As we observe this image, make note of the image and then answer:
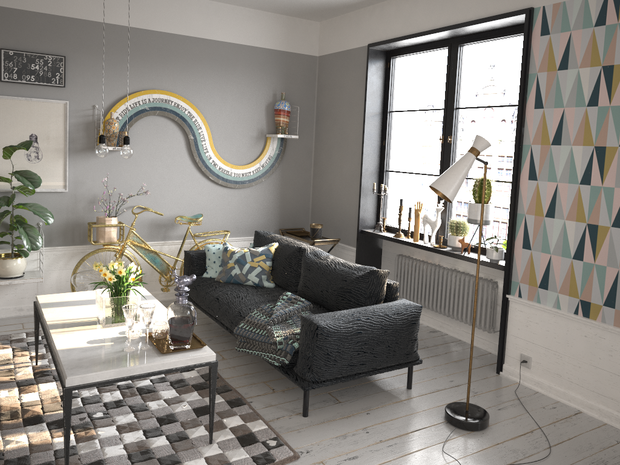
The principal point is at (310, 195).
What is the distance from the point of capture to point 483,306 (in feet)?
14.1

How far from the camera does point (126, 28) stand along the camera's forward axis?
494 centimetres

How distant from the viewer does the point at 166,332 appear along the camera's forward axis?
115 inches

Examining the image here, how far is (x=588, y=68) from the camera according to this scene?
3381 mm

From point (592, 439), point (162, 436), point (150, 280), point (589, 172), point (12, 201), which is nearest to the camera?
point (162, 436)

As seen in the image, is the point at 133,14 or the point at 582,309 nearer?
the point at 582,309

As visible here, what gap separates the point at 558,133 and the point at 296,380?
2329mm

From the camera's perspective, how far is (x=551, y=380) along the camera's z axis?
11.8ft

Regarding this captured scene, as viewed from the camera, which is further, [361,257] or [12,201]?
[361,257]

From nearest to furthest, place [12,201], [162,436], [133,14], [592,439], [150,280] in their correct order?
1. [162,436]
2. [592,439]
3. [12,201]
4. [133,14]
5. [150,280]

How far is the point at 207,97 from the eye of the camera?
542 cm

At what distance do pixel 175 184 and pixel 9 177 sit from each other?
4.73 ft

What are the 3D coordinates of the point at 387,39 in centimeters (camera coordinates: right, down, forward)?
(73, -147, 503)

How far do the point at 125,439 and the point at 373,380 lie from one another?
167cm

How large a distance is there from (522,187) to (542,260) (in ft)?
1.73

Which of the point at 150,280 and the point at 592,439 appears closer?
the point at 592,439

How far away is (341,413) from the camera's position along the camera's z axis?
3.22 metres

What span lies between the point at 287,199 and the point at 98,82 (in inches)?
90.5

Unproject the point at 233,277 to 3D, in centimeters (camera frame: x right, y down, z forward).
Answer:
(-65, 68, 451)

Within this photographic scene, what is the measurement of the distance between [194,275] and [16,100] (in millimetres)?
2813

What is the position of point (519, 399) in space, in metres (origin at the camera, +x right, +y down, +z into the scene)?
(1.38, 1.34, 3.53)

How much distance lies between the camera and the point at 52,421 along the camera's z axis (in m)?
2.94

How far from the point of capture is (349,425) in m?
3.09
